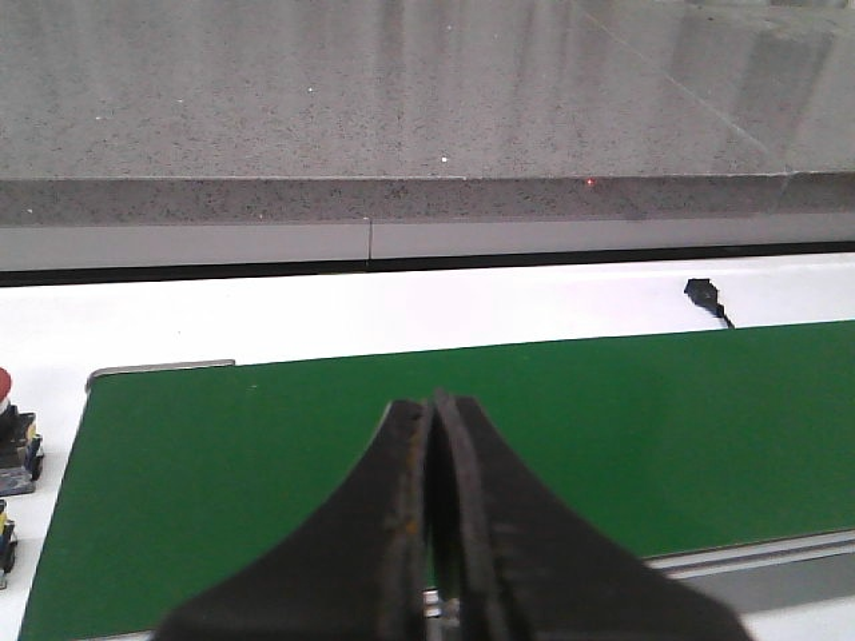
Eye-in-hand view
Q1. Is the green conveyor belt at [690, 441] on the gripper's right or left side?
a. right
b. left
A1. a

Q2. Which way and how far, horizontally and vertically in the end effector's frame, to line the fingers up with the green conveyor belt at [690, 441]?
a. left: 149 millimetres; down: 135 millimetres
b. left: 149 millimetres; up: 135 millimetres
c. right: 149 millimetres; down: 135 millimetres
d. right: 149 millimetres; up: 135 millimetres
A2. c

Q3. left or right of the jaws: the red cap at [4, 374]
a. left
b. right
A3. a

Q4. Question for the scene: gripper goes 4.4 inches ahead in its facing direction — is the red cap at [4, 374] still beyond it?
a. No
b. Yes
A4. b

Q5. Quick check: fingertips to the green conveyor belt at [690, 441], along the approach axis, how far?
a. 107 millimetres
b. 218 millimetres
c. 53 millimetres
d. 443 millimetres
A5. b

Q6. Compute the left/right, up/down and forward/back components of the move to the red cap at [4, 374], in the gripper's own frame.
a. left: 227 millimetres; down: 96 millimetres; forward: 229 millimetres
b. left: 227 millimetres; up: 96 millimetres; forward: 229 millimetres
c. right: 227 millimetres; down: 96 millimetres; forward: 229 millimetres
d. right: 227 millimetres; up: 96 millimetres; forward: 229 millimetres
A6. a

